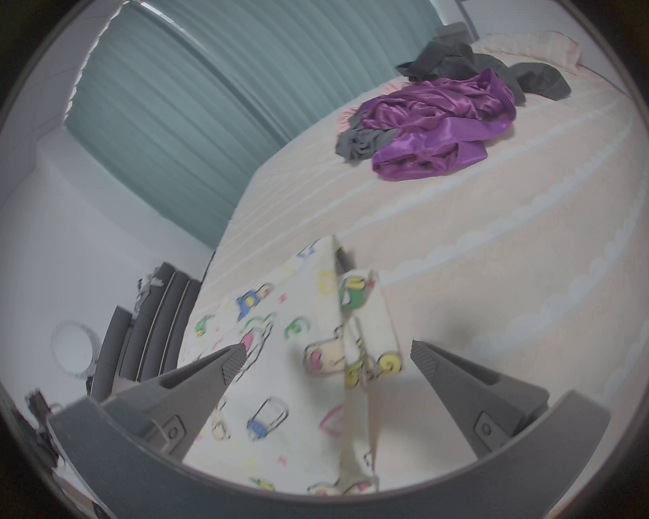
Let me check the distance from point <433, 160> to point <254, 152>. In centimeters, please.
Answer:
158.7 centimeters.
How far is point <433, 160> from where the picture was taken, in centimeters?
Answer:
16.4 centimeters.
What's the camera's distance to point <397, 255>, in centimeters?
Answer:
15.0 centimeters.
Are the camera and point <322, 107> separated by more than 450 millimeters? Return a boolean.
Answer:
True
